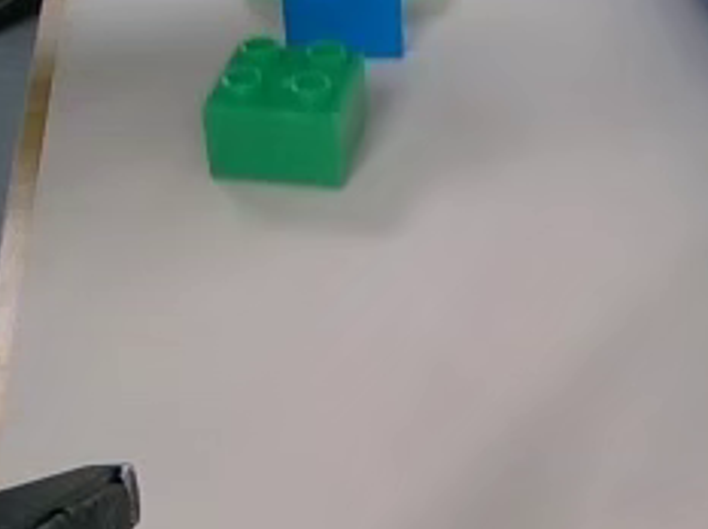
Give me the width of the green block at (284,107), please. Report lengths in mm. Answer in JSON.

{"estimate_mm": 36}

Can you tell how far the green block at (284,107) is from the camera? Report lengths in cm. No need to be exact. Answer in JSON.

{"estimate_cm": 27}

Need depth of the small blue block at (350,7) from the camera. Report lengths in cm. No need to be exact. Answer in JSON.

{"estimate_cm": 32}

